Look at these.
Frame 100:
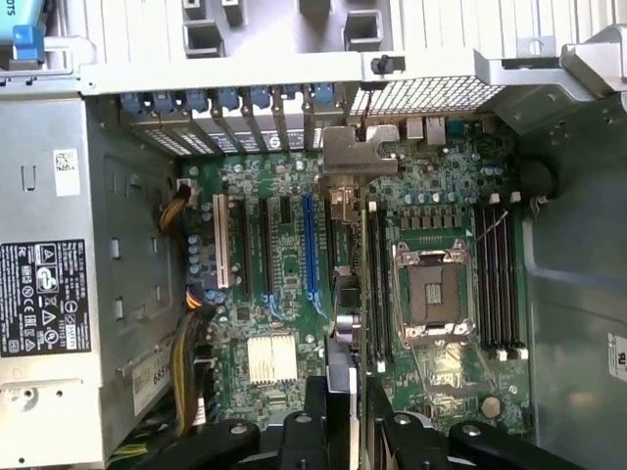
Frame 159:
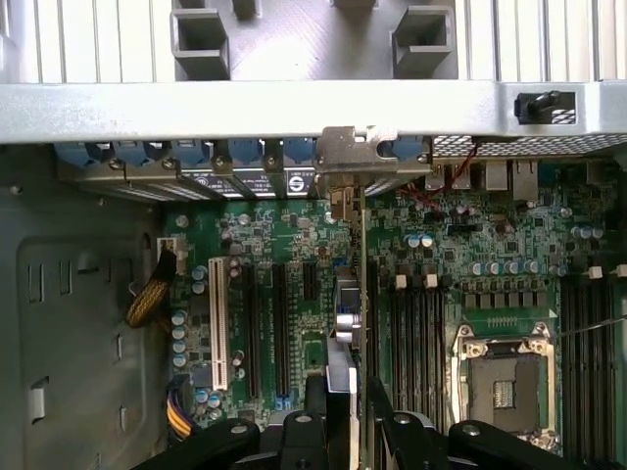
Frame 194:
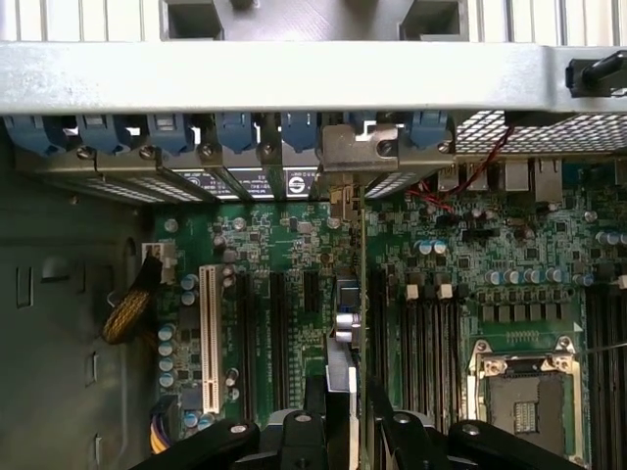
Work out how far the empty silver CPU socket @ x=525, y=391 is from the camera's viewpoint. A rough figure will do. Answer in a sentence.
Judging by eye, the empty silver CPU socket @ x=525, y=391 is 25 cm from the camera.
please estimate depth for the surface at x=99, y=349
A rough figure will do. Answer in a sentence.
From the lens, the surface at x=99, y=349 is about 18 cm away.
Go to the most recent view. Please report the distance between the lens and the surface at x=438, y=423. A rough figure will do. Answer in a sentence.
Along the camera's viewing axis, the surface at x=438, y=423 is 24 cm out.
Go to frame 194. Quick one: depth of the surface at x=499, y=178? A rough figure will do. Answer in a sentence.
Measured from the camera, the surface at x=499, y=178 is 22 cm away.
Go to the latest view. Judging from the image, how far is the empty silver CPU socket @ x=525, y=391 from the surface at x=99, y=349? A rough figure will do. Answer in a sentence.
The vector from the empty silver CPU socket @ x=525, y=391 to the surface at x=99, y=349 has a length of 25 cm.
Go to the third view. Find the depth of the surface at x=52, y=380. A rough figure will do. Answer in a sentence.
In camera coordinates, the surface at x=52, y=380 has a depth of 15 cm.
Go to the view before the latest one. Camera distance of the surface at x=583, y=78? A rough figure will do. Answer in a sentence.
The camera is separated from the surface at x=583, y=78 by 30 cm.
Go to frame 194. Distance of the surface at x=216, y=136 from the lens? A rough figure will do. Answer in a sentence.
Along the camera's viewing axis, the surface at x=216, y=136 is 13 cm out.
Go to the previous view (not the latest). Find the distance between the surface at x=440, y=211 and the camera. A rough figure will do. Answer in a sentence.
Relative to the camera, the surface at x=440, y=211 sits at a depth of 27 cm.
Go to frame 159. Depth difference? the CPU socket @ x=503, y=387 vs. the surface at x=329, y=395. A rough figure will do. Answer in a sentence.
Subtracting the depth of the surface at x=329, y=395 from that of the CPU socket @ x=503, y=387 gives 16 cm.
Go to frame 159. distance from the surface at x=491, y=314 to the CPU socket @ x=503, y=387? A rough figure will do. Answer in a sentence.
Measured in 3D, the distance from the surface at x=491, y=314 to the CPU socket @ x=503, y=387 is 5 cm.
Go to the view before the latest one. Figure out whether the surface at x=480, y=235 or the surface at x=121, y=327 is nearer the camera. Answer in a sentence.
Of the surface at x=121, y=327 and the surface at x=480, y=235, nearest the camera position is the surface at x=121, y=327.
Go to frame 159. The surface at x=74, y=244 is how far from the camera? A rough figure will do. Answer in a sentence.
Along the camera's viewing axis, the surface at x=74, y=244 is 16 cm out.
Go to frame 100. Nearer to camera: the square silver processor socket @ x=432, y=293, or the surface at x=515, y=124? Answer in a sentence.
Depth-wise, of the square silver processor socket @ x=432, y=293 and the surface at x=515, y=124, the nearer is the surface at x=515, y=124.
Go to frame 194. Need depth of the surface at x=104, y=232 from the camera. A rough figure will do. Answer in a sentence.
The surface at x=104, y=232 lies at roughly 19 cm from the camera.
